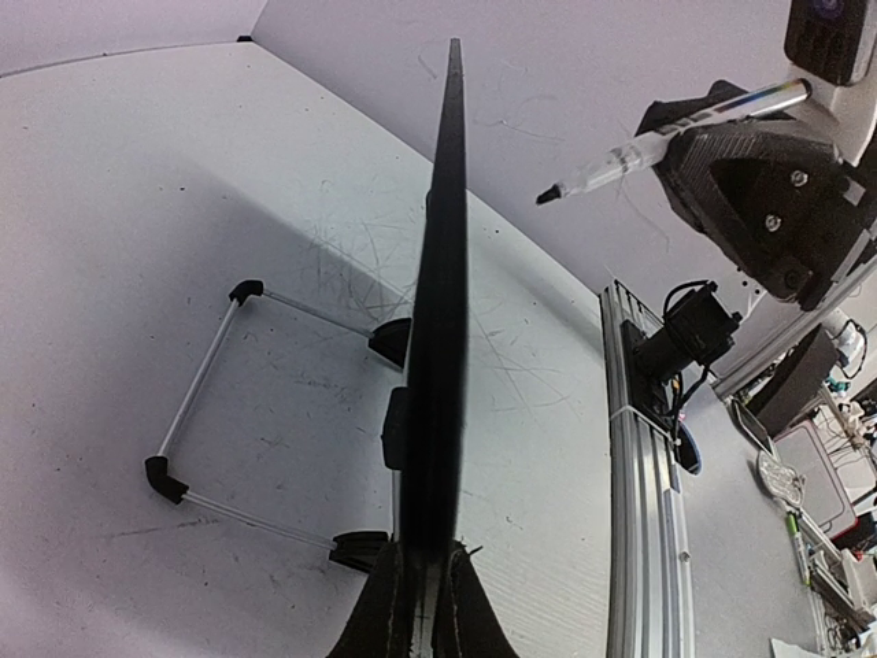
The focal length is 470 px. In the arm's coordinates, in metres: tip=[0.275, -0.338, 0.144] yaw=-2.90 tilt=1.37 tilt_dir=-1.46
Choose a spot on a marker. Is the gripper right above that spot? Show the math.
Marker: pixel (644, 151)
Where the gripper would land: (261, 640)
Gap right in the image ≈ 0.026 m
Gap up in the image ≈ 0.092 m
Image right, in the arm's axes = (cos(yaw), sin(yaw)) = (cos(-2.90), sin(-2.90)) = (-0.971, -0.239)
Image up, in the arm's axes = (-sin(yaw), cos(yaw)) = (0.239, -0.971)
Move = gap right × image right + gap up × image up = 0.026 × (-0.971, -0.239) + 0.092 × (0.239, -0.971) = (-0.003, -0.096) m
New position = tip + move = (0.275, -0.338) + (-0.003, -0.096) = (0.272, -0.434) m
Length of the move = √((-0.003)² + (-0.096)²) = 0.096 m
Lined up (within 0.02 m)? 0.096 ≥ 0.02, so no
